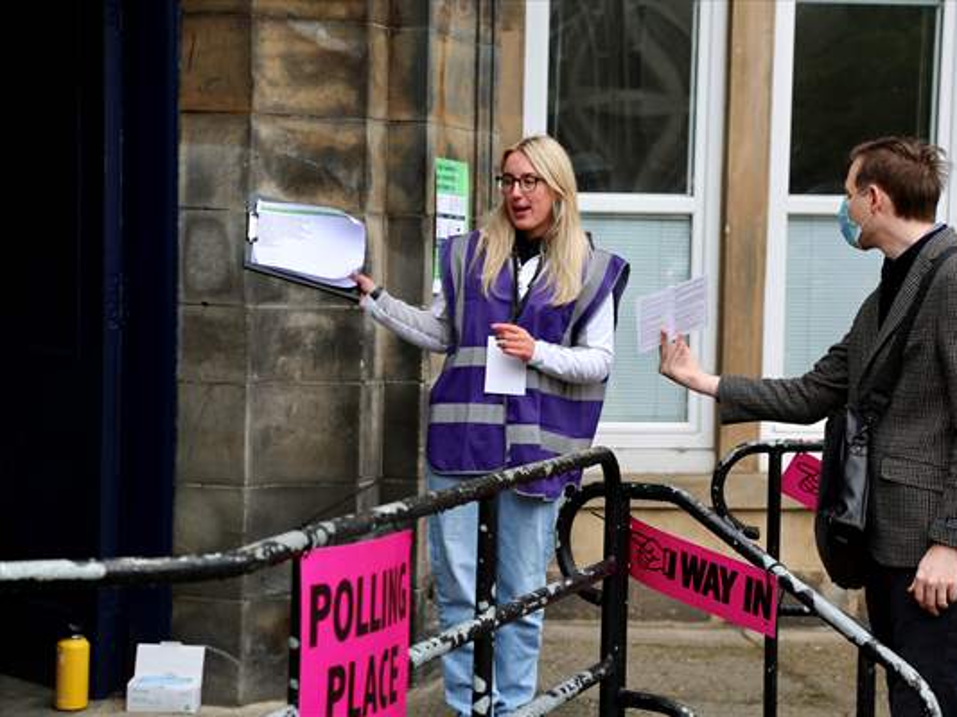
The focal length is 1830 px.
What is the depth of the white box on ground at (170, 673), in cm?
608.2
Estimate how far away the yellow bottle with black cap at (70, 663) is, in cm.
605.9
